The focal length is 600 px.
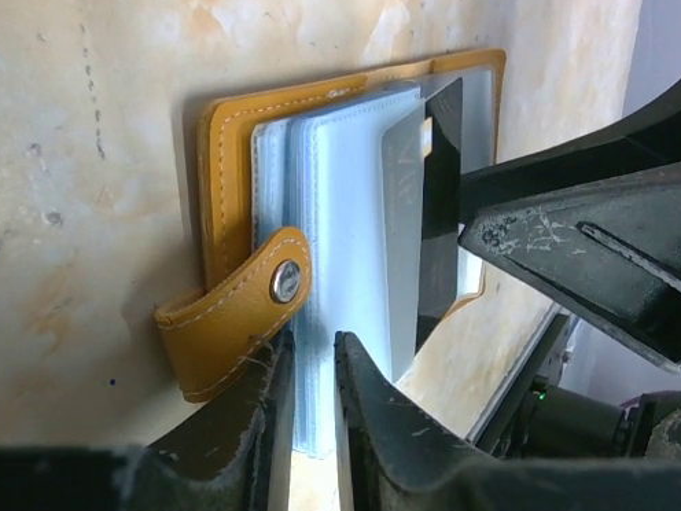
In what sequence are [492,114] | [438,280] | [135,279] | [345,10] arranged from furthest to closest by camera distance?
1. [492,114]
2. [438,280]
3. [345,10]
4. [135,279]

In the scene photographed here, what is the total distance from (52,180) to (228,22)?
4.9 centimetres

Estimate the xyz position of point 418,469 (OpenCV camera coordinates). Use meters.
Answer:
(0.009, 0.026, 0.071)

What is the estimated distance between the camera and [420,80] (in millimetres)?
182

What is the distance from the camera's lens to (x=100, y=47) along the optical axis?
0.096 m

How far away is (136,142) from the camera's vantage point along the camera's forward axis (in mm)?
107

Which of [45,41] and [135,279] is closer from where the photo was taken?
[45,41]

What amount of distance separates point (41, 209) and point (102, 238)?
0.013m

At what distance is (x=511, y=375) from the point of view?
1.305ft

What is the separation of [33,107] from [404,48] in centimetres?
12.0

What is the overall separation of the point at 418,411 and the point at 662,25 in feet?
1.806

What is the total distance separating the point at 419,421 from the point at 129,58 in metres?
0.078

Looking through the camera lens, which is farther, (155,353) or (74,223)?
(155,353)

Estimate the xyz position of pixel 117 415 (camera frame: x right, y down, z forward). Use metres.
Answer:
(-0.045, 0.033, 0.117)

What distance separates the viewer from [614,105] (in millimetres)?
476

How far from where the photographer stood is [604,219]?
0.605ft

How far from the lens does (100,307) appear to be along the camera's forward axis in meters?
0.108

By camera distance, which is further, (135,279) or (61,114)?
(135,279)

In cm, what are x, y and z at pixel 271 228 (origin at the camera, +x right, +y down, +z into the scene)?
(-1.6, -0.6, 13.2)

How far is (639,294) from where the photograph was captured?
19.5 cm

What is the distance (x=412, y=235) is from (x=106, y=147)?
0.329ft

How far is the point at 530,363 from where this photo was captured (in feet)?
1.382

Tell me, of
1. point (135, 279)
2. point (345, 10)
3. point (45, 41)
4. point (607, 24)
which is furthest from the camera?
point (607, 24)
